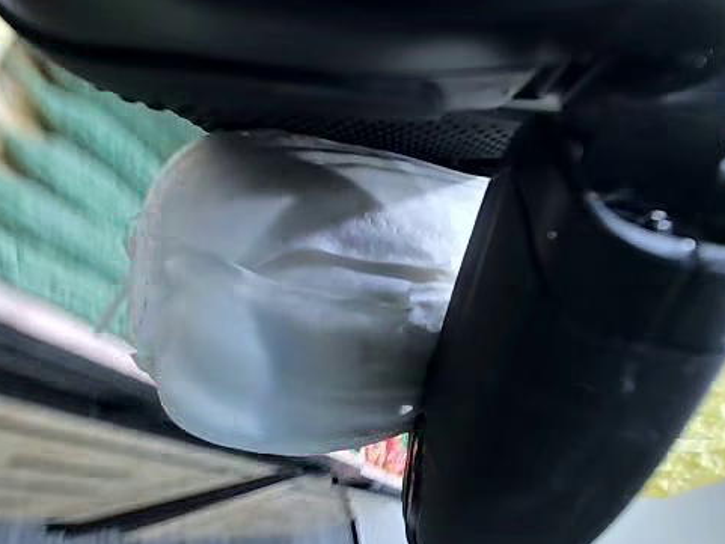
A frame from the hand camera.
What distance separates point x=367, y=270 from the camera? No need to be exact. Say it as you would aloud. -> Three inches.
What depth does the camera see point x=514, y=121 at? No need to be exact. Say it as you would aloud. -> Three inches.
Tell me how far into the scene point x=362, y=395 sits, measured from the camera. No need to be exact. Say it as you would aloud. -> Three inches.
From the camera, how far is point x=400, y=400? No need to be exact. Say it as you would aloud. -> Three inches.
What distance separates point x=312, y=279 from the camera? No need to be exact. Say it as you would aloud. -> Three inches.
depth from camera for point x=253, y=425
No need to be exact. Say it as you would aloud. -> Three inches.
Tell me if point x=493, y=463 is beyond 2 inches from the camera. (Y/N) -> Y.
